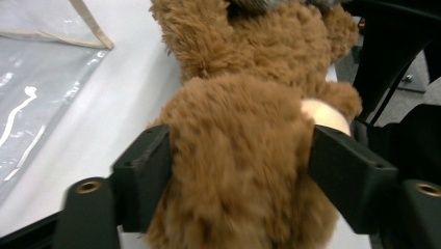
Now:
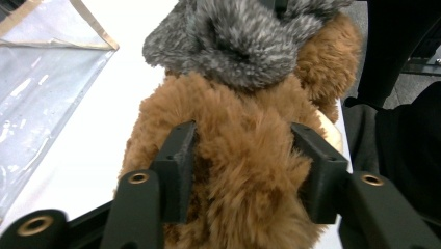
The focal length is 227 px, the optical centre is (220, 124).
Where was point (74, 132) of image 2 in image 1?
[63, 141]
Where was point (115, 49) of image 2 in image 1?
[110, 48]
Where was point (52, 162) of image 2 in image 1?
[37, 176]
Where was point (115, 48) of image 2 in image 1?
[110, 47]
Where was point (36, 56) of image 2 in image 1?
[16, 49]
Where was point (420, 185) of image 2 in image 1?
hidden
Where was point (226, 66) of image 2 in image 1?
moved
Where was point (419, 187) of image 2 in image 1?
hidden
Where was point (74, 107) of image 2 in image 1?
[62, 112]
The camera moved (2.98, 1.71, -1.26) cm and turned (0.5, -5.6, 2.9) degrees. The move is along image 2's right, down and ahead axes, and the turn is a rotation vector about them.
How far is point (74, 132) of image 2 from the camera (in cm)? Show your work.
Same point in image 1: (63, 141)
Lens distortion: small
With the camera's turn undone = (63, 141) rotated by (-0.5, 5.6, -2.9) degrees = (95, 149)
Parallax in x = 95 - 74 = 21 px
Pixels from centre = 95 - 220 = -125 px
Depth = (focal length * move right - pixels from centre * move ahead) / parallax = (227 * 2.98 - (-125) * (-1.26)) / 21 = (676.46 - 157.5) / 21 = 518.96 / 21 = 24.7 cm
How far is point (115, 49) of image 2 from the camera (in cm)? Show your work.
Same point in image 1: (110, 48)
Lens distortion: small
With the camera's turn undone = (110, 48) rotated by (-0.5, 5.6, -2.9) degrees = (133, 58)
Parallax in x = 133 - 115 = 18 px
Pixels from centre = 133 - 220 = -87 px
Depth = (focal length * move right - pixels from centre * move ahead) / parallax = (227 * 2.98 - (-87) * (-1.26)) / 18 = (676.46 - 109.62) / 18 = 566.84 / 18 = 31.5 cm
